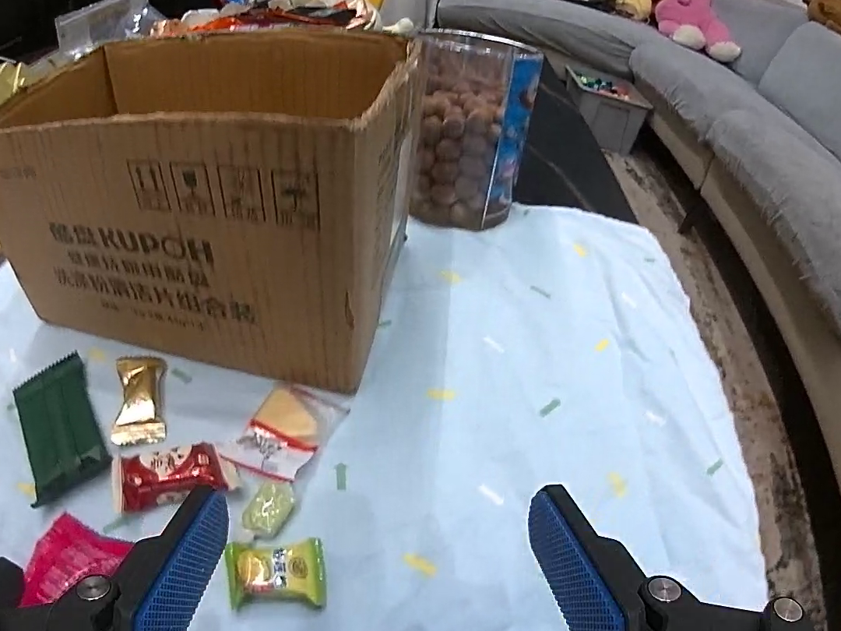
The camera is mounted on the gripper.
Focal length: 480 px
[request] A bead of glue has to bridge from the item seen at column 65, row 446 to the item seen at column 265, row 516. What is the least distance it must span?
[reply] 8 centimeters
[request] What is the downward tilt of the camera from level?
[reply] 45 deg
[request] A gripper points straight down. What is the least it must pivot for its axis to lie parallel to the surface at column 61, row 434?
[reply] 87 deg
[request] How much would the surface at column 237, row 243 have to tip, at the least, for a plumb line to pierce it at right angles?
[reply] 89 deg
